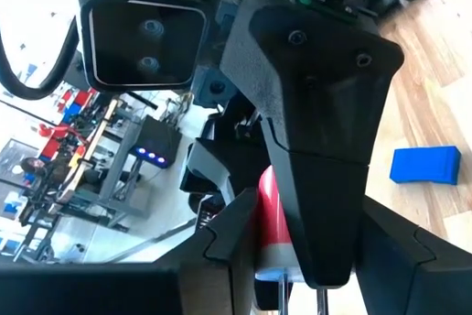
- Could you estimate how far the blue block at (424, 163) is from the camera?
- I'd say 29.0 centimetres.
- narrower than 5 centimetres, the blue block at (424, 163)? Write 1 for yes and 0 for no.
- 1
